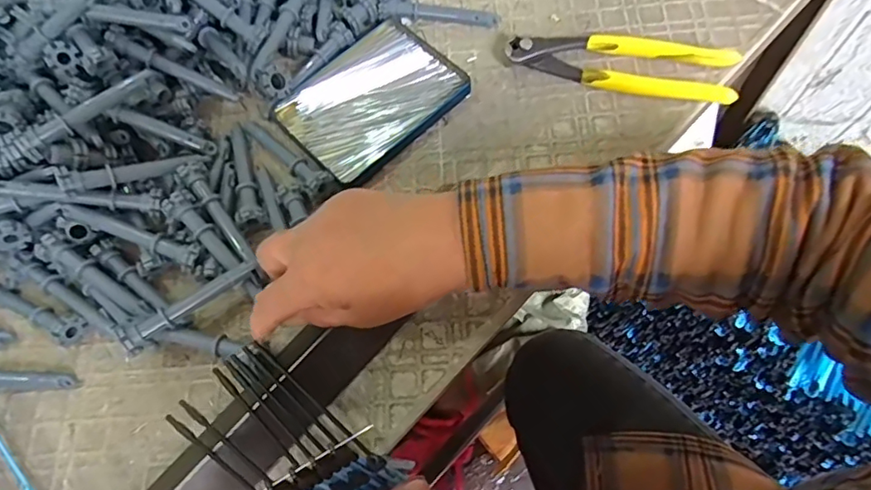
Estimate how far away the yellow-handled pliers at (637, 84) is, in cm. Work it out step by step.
Edge pixels: (512, 38), (736, 65)
True size parallel to the image plane ≈ 16.9 cm
Size in pixels = √((736 - 512)² + (65 - 38)²) = 226 px
Focal length ≈ 540 px
Distance = focal length × true size / size in pixels = 540 × 16.9 / 226 = 40.4 cm
